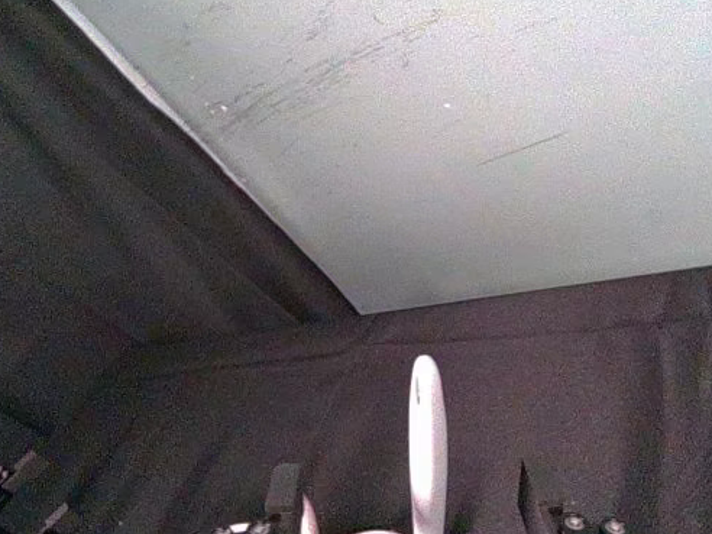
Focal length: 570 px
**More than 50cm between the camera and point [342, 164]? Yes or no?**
yes

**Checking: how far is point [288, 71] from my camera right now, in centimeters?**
It's about 74.9cm away.

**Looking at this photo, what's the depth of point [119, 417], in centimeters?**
Depth: 75.1cm.

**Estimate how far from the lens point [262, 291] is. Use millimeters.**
Depth: 1020mm.

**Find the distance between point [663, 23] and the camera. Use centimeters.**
It's about 52.4cm away.

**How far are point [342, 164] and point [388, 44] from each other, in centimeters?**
My estimate is 21.2cm.

